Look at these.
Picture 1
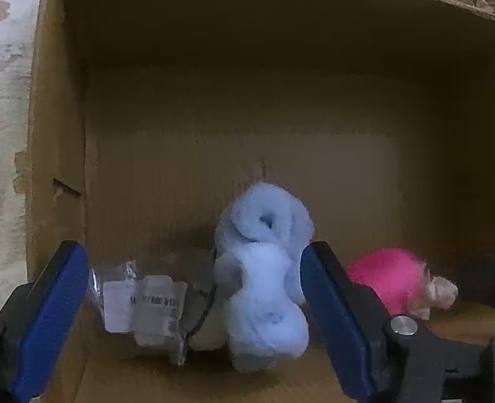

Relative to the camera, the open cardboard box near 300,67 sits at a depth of 10 inches.
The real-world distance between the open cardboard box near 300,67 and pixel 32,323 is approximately 9 inches.
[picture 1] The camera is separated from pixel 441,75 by 10 inches.
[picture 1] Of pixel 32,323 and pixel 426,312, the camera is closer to pixel 32,323.
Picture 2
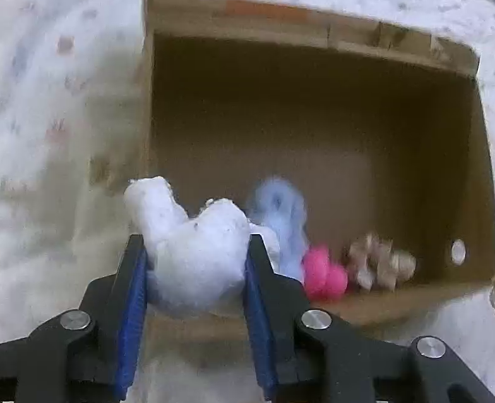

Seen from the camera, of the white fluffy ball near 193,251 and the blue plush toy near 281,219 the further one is the blue plush toy.
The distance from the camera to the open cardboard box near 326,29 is 16 inches.
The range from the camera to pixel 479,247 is 12 inches.
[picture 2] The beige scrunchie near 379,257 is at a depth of 13 inches.
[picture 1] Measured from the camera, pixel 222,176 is 9 inches away.
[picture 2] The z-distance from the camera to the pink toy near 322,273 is 11 inches.
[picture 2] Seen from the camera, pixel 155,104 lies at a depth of 12 inches.
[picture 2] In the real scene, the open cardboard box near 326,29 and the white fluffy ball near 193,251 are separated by 16 inches, point to point.
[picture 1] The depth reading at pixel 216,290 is 7 inches.
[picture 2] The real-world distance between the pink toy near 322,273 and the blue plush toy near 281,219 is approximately 2 inches.
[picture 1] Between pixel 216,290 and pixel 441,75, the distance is 9 inches.
